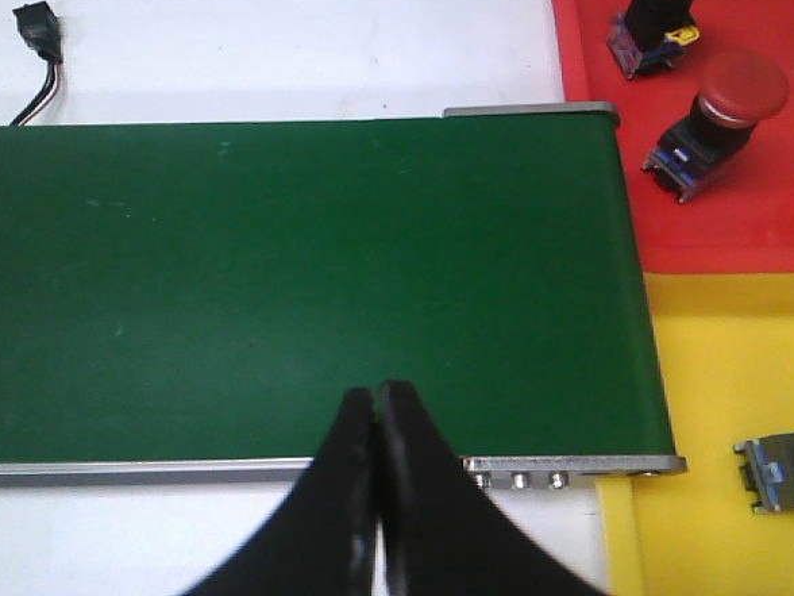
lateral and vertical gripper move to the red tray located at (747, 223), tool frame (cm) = right: 19, down: 4
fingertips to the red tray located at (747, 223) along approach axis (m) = 0.24
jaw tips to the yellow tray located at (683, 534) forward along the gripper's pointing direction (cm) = 13
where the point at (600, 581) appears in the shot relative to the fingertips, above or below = below
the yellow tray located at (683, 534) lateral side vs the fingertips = right
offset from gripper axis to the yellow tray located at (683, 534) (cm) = right: 13, down: 14
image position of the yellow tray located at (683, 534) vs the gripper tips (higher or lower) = lower
